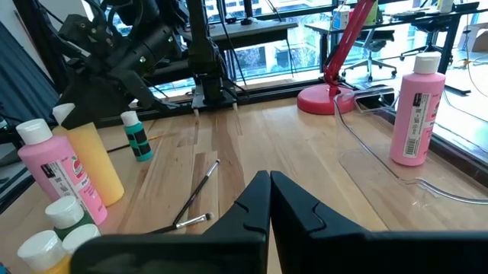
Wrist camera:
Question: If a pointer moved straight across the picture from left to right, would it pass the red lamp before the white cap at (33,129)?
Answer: no

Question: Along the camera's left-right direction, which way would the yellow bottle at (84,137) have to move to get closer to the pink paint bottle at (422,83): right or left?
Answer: right

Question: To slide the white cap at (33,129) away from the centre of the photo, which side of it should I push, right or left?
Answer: right

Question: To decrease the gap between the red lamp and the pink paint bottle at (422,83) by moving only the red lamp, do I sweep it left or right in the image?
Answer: right

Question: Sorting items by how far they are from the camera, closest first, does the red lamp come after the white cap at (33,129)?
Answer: yes

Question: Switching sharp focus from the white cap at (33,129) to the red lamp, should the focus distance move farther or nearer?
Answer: farther

